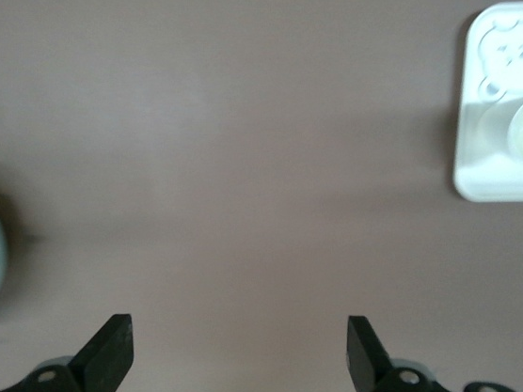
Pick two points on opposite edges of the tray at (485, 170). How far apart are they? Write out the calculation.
True span ≈ 22.4 cm
Opposite edges: (507, 3), (507, 200)
Span in the image = 200 - 3 = 197 px
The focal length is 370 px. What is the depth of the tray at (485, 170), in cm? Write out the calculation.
Distance from the camera = focal length * true span / span in the image = 370 * 22.4 / 197 = 42.1 cm
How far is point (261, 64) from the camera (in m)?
0.43
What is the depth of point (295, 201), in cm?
46.8
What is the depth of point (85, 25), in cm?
43.6
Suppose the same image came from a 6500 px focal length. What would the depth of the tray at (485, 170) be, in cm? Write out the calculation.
Distance from the camera = focal length * true span / span in the image = 6500 * 22.4 / 197 = 739.1 cm
